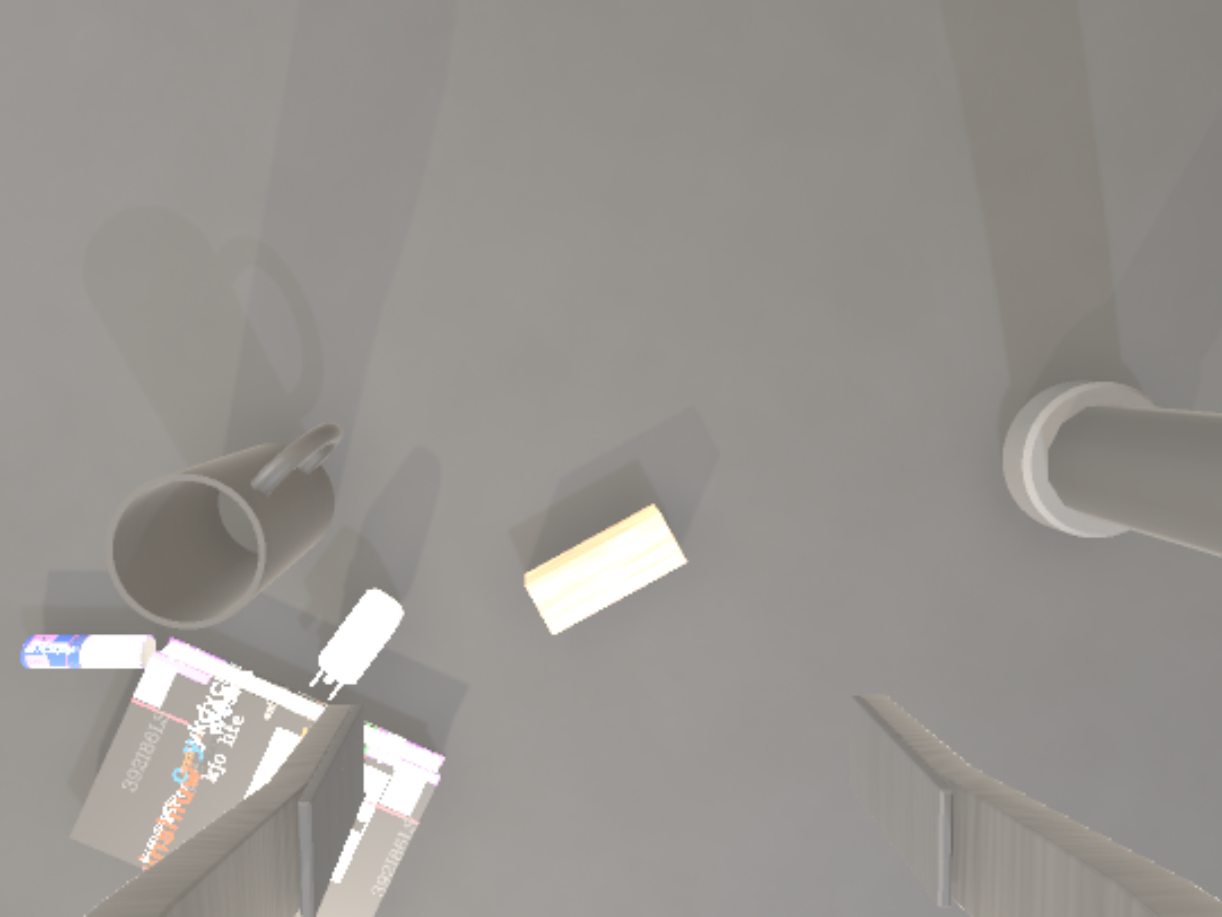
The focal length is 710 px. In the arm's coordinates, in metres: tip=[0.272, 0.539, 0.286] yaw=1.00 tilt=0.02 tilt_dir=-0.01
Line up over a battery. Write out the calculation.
Battery: at (89, 651)
Going straight down, the gripper lands at: (562, 504)
Offset right in the image ≈ -0.265 m
Offset up in the image ≈ -0.075 m
Image right, in the arm's axes = (cos(yaw), sin(yaw)) = (cos(1.00), sin(1.00)) = (0.540, 0.841)
Image up, in the arm's axes = (-sin(yaw), cos(yaw)) = (-0.841, 0.540)
Move = offset right × image right + offset up × image up = -0.265 × (0.540, 0.841) + (-0.075) × (-0.841, 0.540) = (-0.080, -0.263) m
Target = tip + move = (0.272, 0.539) + (-0.080, -0.263) = (0.192, 0.276) m
Distance to move = √((-0.080)² + (-0.263)²) = 0.275 m
Lined up already (within 0.02 m)? 0.275 ≥ 0.02, so no
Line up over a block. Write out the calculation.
Block: at (604, 570)
Going straight down, the gripper lands at: (562, 504)
Offset right in the image ≈ 0.022 m
Offset up in the image ≈ -0.033 m
Image right, in the arm's axes = (cos(yaw), sin(yaw)) = (cos(1.00), sin(1.00)) = (0.540, 0.841)
Image up, in the arm's axes = (-sin(yaw), cos(yaw)) = (-0.841, 0.540)
Move = offset right × image right + offset up × image up = 0.022 × (0.540, 0.841) + (-0.033) × (-0.841, 0.540) = (0.040, 0.001) m
Target = tip + move = (0.272, 0.539) + (0.040, 0.001) = (0.312, 0.540) m
Distance to move = √(0.040² + 0.001²) = 0.040 m
Lined up already (within 0.02 m)? 0.040 ≥ 0.02, so no
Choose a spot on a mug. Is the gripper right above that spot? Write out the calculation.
Mug: at (211, 540)
Going straight down, the gripper lands at: (562, 504)
Offset right in the image ≈ -0.192 m
Offset up in the image ≈ -0.012 m
Image right, in the arm's axes = (cos(yaw), sin(yaw)) = (cos(1.00), sin(1.00)) = (0.540, 0.841)
Image up, in the arm's axes = (-sin(yaw), cos(yaw)) = (-0.841, 0.540)
Move = offset right × image right + offset up × image up = -0.192 × (0.540, 0.841) + (-0.012) × (-0.841, 0.540) = (-0.094, -0.168) m
Target = tip + move = (0.272, 0.539) + (-0.094, -0.168) = (0.178, 0.371) m
Distance to move = √((-0.094)² + (-0.168)²) = 0.193 m
Lined up (within 0.02 m)? 0.193 ≥ 0.02, so no
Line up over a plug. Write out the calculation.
Plug: at (360, 638)
Going straight down, the gripper lands at: (562, 504)
Offset right in the image ≈ -0.110 m
Offset up in the image ≈ -0.064 m
Image right, in the arm's axes = (cos(yaw), sin(yaw)) = (cos(1.00), sin(1.00)) = (0.540, 0.841)
Image up, in the arm's axes = (-sin(yaw), cos(yaw)) = (-0.841, 0.540)
Move = offset right × image right + offset up × image up = -0.110 × (0.540, 0.841) + (-0.064) × (-0.841, 0.540) = (-0.006, -0.127) m
Target = tip + move = (0.272, 0.539) + (-0.006, -0.127) = (0.266, 0.412) m
Distance to move = √((-0.006)² + (-0.127)²) = 0.127 m
Lined up already (within 0.02 m)? 0.127 ≥ 0.02, so no
